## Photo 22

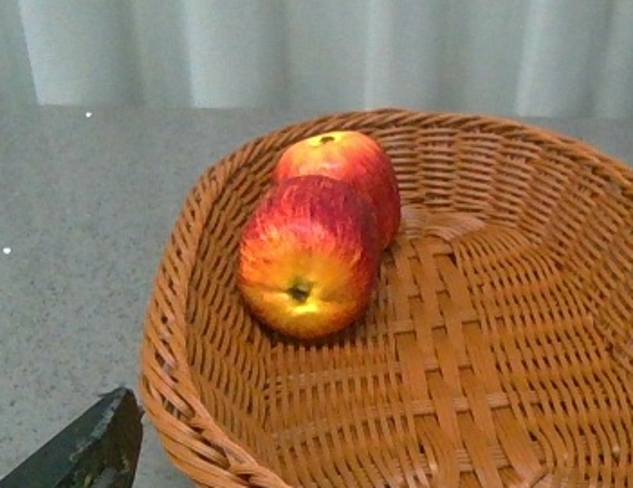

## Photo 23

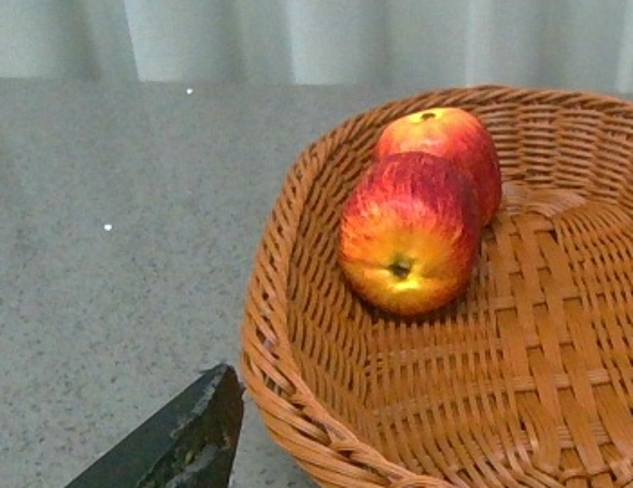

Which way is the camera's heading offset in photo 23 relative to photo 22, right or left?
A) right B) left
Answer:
B) left
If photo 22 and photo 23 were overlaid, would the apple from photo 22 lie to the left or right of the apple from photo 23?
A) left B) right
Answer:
A) left
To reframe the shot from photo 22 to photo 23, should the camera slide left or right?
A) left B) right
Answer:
A) left
